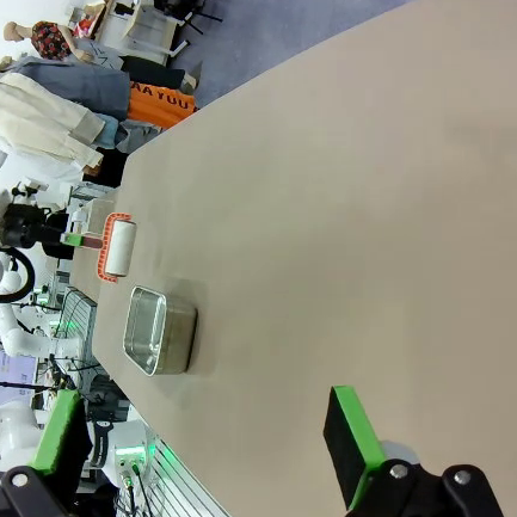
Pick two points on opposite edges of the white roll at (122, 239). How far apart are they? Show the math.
Physical size ≈ 10.4 cm
Edges: (115, 274), (126, 220)
Apparent size = sqrt((126 - 115)^2 + (274 - 220)^2) = 55 px
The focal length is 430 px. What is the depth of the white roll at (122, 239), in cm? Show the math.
Distance = focal length * physical size / apparent size = 430 * 10.4 / 55 = 81.3 cm
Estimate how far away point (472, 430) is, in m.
0.252
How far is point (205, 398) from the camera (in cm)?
58.6
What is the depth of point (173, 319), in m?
0.620
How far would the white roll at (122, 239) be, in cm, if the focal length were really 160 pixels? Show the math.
Distance = focal length * physical size / apparent size = 160 * 10.4 / 55 = 30.3 cm
